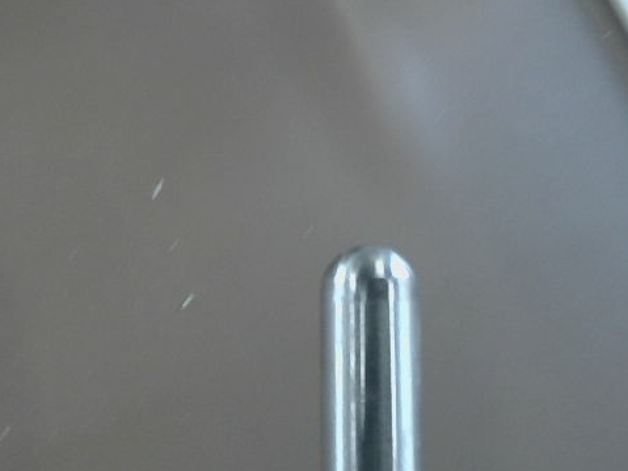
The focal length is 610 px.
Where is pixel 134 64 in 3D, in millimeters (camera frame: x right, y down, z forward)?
(-108, -103, 368)

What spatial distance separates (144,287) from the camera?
0.329 metres

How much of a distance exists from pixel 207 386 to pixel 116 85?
0.184 metres

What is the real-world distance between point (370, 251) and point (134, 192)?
241 mm

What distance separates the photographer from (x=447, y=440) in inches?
12.49

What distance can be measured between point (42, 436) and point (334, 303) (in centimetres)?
23.5

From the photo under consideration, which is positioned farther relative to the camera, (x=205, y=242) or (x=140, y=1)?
(x=140, y=1)

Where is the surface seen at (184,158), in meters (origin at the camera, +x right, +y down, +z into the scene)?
(-0.075, -0.045, 0.353)

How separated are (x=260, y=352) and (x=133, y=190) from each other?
0.115 metres

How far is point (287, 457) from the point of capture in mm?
309

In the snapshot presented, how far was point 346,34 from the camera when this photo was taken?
38.6cm

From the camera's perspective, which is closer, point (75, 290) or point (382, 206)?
point (75, 290)

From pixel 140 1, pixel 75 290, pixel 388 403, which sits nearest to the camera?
pixel 388 403

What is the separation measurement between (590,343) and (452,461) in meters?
0.103

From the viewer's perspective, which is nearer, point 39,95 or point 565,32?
point 39,95

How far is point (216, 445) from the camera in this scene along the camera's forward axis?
0.309 metres

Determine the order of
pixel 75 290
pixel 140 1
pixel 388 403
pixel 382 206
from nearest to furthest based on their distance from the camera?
1. pixel 388 403
2. pixel 75 290
3. pixel 382 206
4. pixel 140 1

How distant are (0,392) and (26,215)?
9.3 centimetres

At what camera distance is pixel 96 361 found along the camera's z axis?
0.316m

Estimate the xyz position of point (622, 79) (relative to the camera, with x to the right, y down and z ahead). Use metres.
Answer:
(0.202, -0.103, 0.393)

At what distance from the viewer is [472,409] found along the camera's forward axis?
0.323 metres

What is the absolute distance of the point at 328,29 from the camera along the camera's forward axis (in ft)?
1.265

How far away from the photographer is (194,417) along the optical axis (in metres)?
0.311
